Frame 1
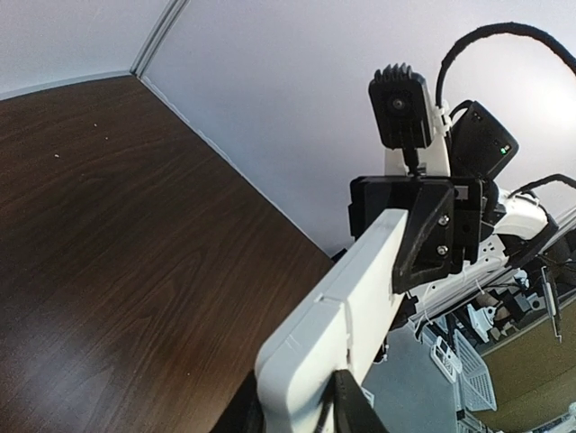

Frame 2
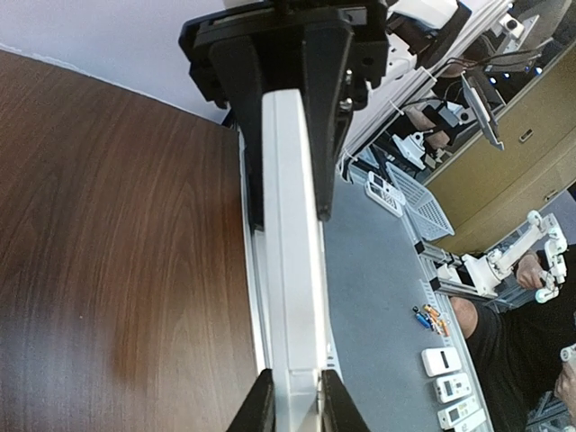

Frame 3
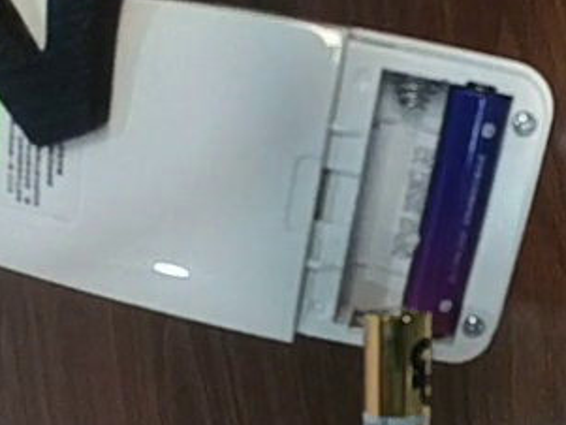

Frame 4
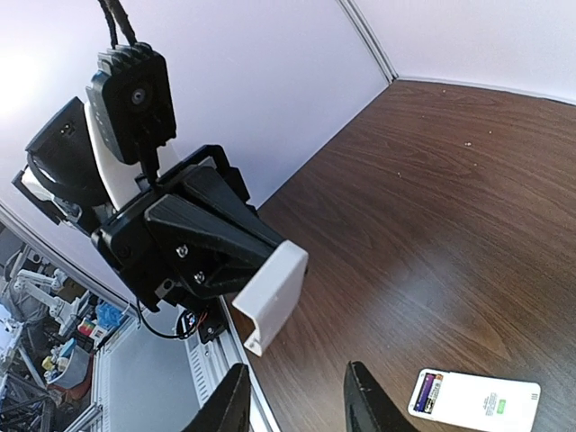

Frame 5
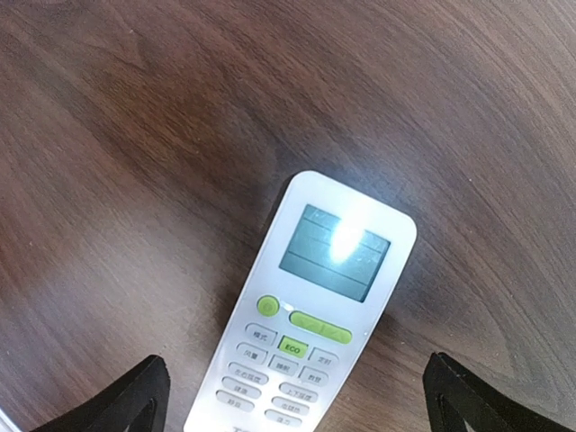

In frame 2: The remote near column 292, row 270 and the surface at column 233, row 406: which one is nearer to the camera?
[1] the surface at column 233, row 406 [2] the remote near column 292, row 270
[2] the remote near column 292, row 270
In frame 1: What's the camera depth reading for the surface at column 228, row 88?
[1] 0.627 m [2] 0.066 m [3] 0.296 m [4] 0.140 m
[1] 0.627 m
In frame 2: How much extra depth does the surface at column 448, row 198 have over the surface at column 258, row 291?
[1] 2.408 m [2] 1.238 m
[1] 2.408 m
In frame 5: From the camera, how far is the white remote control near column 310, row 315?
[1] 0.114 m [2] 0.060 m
[1] 0.114 m
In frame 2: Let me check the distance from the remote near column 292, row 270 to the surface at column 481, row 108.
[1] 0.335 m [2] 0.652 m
[2] 0.652 m
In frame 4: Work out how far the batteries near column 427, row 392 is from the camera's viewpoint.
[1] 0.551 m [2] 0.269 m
[2] 0.269 m
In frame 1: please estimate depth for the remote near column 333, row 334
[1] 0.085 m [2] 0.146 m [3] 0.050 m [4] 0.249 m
[1] 0.085 m
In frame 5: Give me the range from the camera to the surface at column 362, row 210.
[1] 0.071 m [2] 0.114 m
[2] 0.114 m
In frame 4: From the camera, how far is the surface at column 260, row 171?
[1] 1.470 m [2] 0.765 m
[2] 0.765 m
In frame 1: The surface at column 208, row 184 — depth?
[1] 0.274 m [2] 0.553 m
[2] 0.553 m
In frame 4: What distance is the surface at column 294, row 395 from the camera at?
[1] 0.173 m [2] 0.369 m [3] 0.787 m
[2] 0.369 m
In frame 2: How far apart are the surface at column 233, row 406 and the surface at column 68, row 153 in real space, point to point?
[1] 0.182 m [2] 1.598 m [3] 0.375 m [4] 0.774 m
[3] 0.375 m
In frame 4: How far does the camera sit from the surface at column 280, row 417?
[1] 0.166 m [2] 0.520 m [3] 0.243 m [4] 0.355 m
[4] 0.355 m
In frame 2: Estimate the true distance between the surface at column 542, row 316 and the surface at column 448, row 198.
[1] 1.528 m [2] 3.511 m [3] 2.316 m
[3] 2.316 m
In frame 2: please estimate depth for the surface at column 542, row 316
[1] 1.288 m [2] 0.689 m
[2] 0.689 m
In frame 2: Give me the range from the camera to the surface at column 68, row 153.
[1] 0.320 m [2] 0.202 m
[1] 0.320 m
